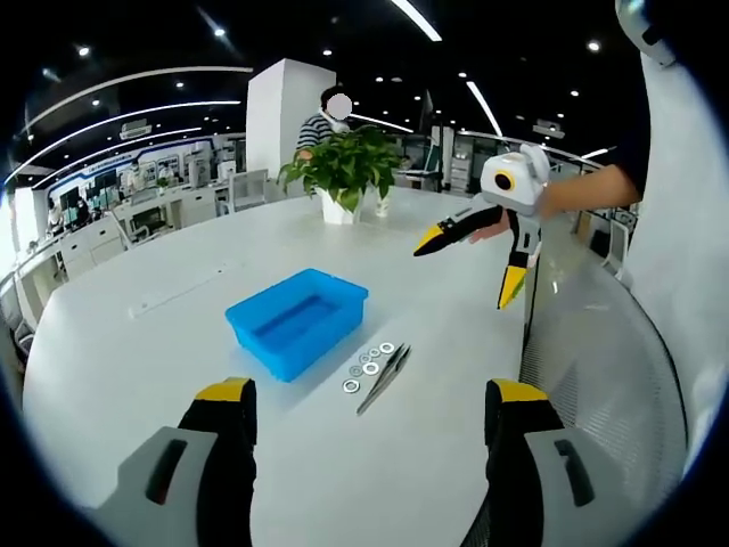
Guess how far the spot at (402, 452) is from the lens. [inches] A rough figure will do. about 7 in
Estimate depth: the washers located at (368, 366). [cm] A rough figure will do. about 28 cm
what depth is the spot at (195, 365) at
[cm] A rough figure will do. about 24 cm
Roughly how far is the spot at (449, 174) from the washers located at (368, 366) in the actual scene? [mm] about 5569 mm
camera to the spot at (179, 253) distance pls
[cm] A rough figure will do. about 56 cm
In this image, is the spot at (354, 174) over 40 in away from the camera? no
